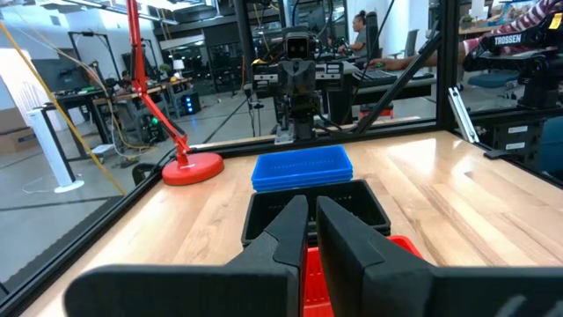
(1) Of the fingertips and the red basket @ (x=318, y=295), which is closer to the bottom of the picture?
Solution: The red basket @ (x=318, y=295) is closer to the bottom edge than the fingertips.
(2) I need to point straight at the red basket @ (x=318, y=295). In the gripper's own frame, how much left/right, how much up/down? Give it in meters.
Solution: To center the red basket @ (x=318, y=295) on the tool axis, the gripper moves 0.021 meters to the right and 0.150 meters down.
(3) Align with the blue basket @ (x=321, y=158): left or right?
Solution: Right.
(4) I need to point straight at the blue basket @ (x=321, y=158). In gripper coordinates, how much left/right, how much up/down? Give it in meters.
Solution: The gripper should go 0.057 meters to the right and 0.119 meters down.
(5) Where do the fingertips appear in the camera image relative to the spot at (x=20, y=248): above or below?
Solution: The fingertips appear above the spot at (x=20, y=248) in the camera image.
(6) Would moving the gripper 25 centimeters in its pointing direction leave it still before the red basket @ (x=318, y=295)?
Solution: no
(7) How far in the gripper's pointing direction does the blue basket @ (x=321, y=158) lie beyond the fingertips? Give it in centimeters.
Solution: Close to 39.7 centimeters.
